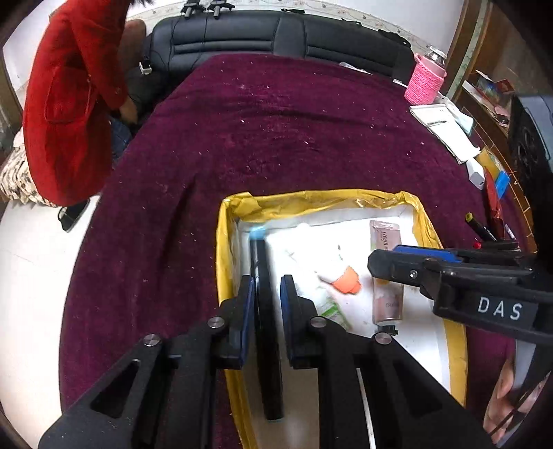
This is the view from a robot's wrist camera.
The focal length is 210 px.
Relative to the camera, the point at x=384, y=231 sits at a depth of 7.0 inches.
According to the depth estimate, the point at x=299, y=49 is 35.3 inches from the camera.
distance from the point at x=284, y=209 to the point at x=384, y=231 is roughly 4.0 inches
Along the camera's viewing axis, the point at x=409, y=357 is 1.9 inches out.
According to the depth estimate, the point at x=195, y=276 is 5.9 inches from the camera.
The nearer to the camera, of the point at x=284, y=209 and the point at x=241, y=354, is the point at x=241, y=354.
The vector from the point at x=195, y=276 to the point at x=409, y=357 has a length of 5.7 inches.
